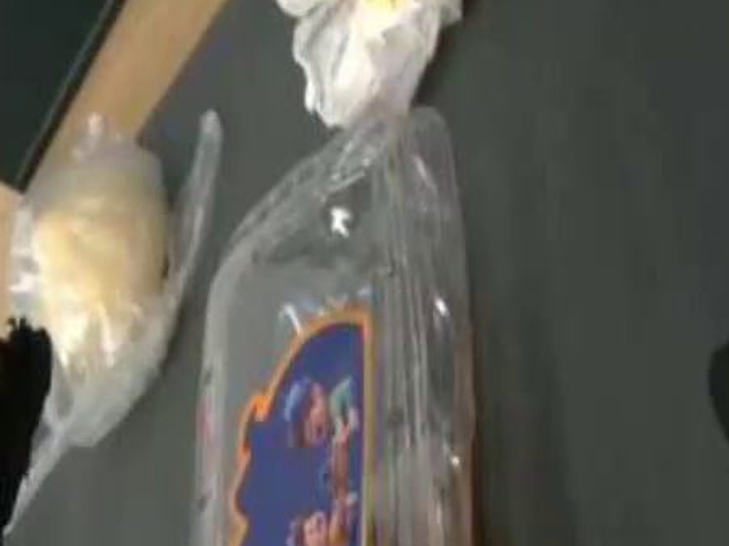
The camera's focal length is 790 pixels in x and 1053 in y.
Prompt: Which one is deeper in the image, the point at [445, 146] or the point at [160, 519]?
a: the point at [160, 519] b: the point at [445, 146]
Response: a

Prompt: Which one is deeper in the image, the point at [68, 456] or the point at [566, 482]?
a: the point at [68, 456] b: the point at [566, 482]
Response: a

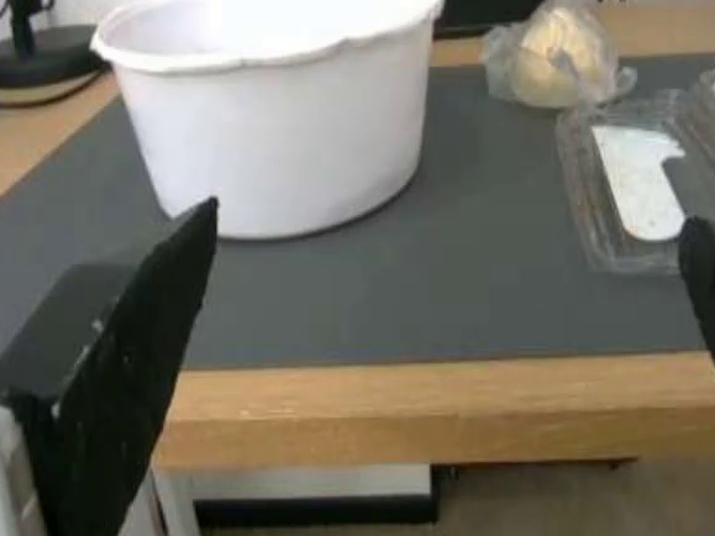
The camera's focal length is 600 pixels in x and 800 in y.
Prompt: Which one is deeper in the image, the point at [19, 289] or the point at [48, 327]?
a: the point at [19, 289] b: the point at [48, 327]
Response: a

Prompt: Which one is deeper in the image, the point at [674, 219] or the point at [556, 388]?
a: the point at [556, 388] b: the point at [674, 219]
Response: b

